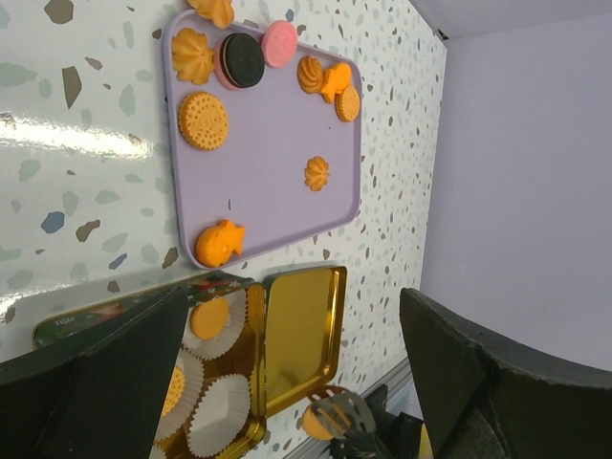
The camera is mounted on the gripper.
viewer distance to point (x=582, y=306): 73 centimeters
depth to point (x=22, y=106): 22 centimeters
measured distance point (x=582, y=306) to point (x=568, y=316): 3 centimeters
